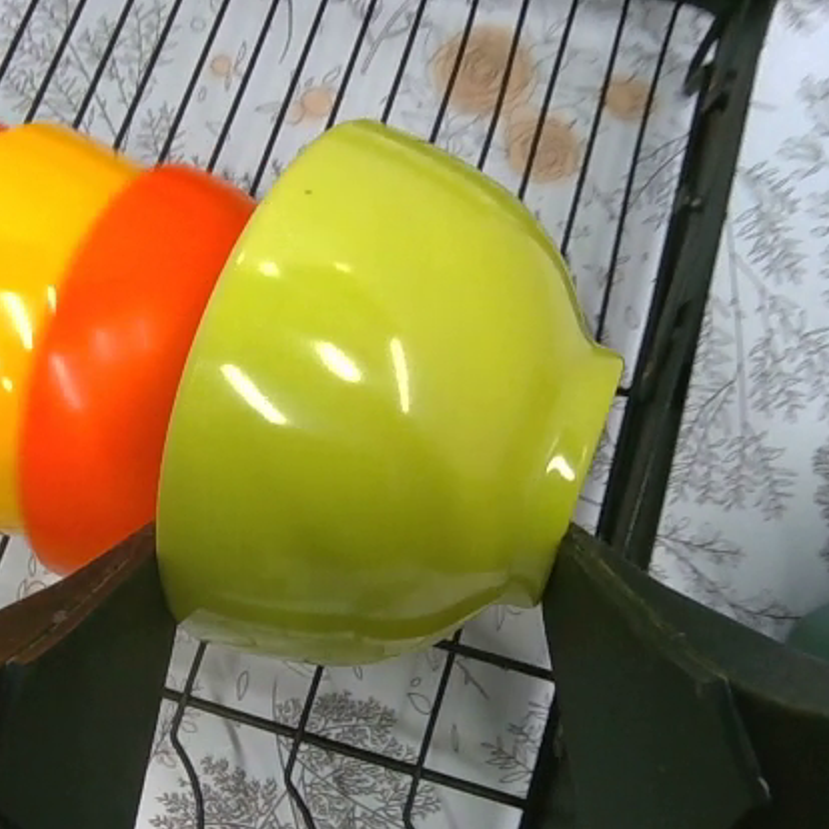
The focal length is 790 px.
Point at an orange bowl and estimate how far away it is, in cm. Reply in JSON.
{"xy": [135, 293], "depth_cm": 15.9}
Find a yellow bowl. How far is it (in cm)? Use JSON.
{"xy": [393, 403], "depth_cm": 11.5}
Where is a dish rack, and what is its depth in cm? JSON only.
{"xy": [589, 73], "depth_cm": 29.8}
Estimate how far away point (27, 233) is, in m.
0.168
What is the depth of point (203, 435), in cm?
11.6
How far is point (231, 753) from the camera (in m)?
0.247
